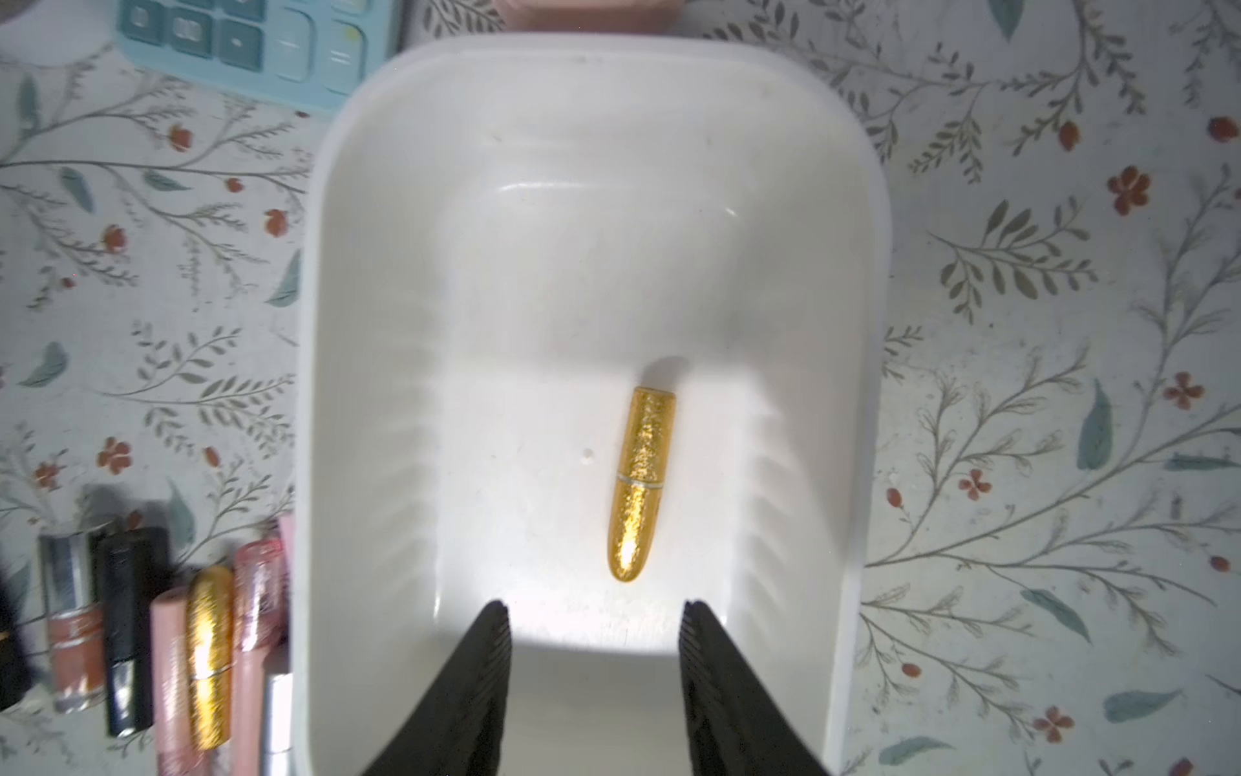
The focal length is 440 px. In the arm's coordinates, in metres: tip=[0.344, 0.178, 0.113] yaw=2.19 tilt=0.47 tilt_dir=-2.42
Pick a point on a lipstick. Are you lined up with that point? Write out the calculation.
Lipstick: at (638, 483)
Going straight down, the gripper lands at: (614, 512)
Gap right in the picture ≈ 0.009 m
Gap up in the picture ≈ 0.013 m
Picture right, in the arm's axes = (cos(yaw), sin(yaw)) = (cos(2.19), sin(2.19)) = (-0.580, 0.814)
Picture up, in the arm's axes = (-sin(yaw), cos(yaw)) = (-0.814, -0.580)
Move = gap right × picture right + gap up × picture up = 0.009 × (-0.580, 0.814) + 0.013 × (-0.814, -0.580) = (-0.016, 0.000) m
New position = tip + move = (0.344, 0.178) + (-0.016, 0.000) = (0.328, 0.178) m
Distance to move = √((-0.016)² + 0.000²) = 0.016 m
Lined up (within 0.02 m)? 0.016 < 0.02, so yes
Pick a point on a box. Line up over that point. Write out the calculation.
Box: at (376, 302)
Going straight down, the gripper lands at: (614, 512)
Gap right in the picture ≈ -0.083 m
Gap up in the picture ≈ 0.075 m
Picture right, in the arm's axes = (cos(yaw), sin(yaw)) = (cos(2.19), sin(2.19)) = (-0.580, 0.814)
Picture up, in the arm's axes = (-sin(yaw), cos(yaw)) = (-0.814, -0.580)
Move = gap right × picture right + gap up × picture up = -0.083 × (-0.580, 0.814) + 0.075 × (-0.814, -0.580) = (-0.013, -0.111) m
New position = tip + move = (0.344, 0.178) + (-0.013, -0.111) = (0.331, 0.067) m
Distance to move = √((-0.013)² + (-0.111)²) = 0.112 m
Already lined up (within 0.02 m)? 0.112 ≥ 0.02, so no
